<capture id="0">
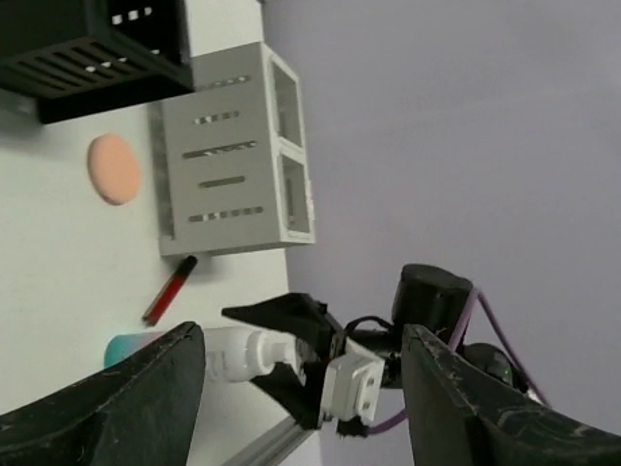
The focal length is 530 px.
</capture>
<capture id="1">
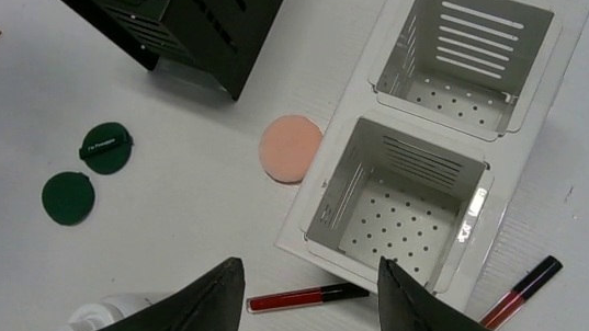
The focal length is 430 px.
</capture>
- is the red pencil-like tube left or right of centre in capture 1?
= right
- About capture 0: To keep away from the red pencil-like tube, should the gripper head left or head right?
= right
